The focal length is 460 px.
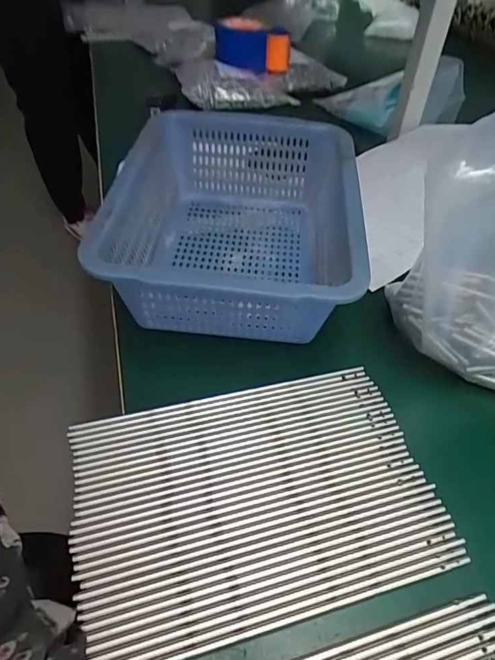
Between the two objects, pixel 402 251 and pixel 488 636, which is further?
pixel 402 251

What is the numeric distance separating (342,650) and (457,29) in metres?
1.561

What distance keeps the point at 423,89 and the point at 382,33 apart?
752mm

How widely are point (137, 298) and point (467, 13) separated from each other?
142.7 cm

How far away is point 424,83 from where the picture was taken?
685mm

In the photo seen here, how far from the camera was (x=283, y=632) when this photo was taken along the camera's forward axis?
0.269 meters

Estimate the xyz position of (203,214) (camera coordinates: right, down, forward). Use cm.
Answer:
(-5.3, -14.1, 57.9)

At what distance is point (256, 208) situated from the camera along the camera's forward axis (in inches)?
23.35

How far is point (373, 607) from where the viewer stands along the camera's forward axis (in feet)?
0.914

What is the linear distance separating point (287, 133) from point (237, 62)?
468 millimetres

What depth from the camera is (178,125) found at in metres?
0.551

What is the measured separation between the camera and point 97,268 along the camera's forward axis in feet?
1.151

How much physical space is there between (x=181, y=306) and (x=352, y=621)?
0.261 m

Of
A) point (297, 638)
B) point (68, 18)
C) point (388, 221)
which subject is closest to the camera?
point (297, 638)

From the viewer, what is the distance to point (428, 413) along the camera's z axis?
43.6 cm

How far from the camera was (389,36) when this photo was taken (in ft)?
4.313

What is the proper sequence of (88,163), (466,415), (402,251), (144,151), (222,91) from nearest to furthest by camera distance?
(466,415)
(144,151)
(402,251)
(222,91)
(88,163)

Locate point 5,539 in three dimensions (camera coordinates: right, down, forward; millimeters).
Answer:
(-138, 119, 260)

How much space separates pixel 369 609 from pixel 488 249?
0.267 m

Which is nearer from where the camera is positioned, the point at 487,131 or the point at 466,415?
the point at 487,131

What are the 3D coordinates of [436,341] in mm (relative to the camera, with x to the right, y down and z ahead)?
(164, 10, 399)

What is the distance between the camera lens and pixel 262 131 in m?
0.566

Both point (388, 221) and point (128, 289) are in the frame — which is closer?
point (128, 289)
